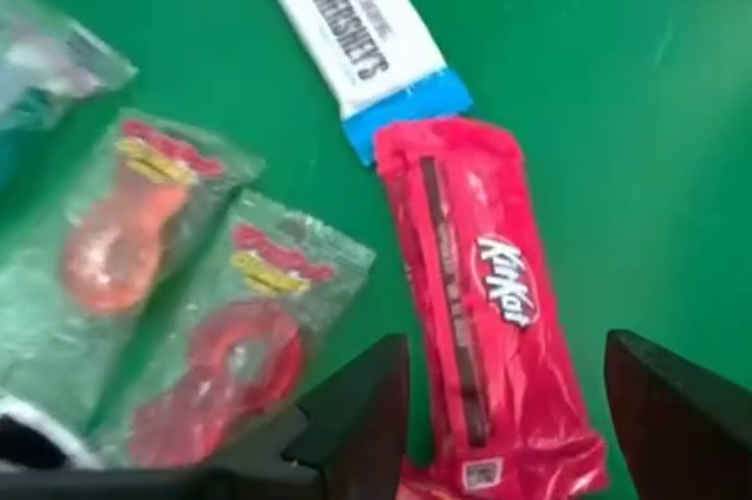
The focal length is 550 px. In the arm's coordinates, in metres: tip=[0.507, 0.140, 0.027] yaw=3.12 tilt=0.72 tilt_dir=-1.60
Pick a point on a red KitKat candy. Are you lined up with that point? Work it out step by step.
Red KitKat candy: at (479, 307)
Going straight down, the gripper lands at: (502, 366)
Gap right in the image ≈ -0.004 m
Gap up in the image ≈ 0.012 m
Image right, in the arm's axes = (cos(yaw), sin(yaw)) = (cos(3.12), sin(3.12)) = (-1.000, 0.022)
Image up, in the arm's axes = (-sin(yaw), cos(yaw)) = (-0.022, -1.000)
Move = gap right × image right + gap up × image up = -0.004 × (-1.000, 0.022) + 0.012 × (-0.022, -1.000) = (0.004, -0.012) m
Target = tip + move = (0.507, 0.140) + (0.004, -0.012) = (0.511, 0.128) m
Length of the move = √(0.004² + (-0.012)²) = 0.013 m
Lined up (within 0.02 m)? 0.013 < 0.02, so yes
